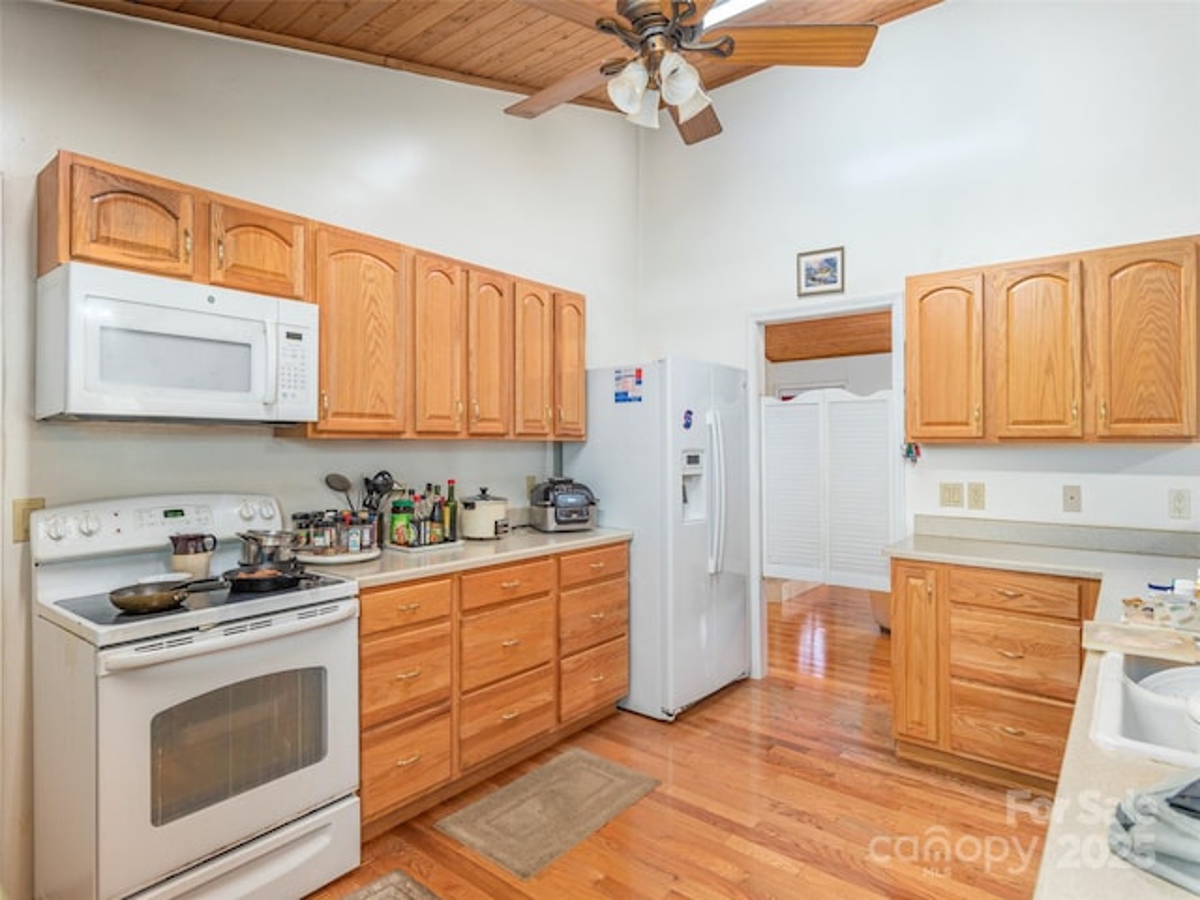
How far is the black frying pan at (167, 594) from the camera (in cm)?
175.0
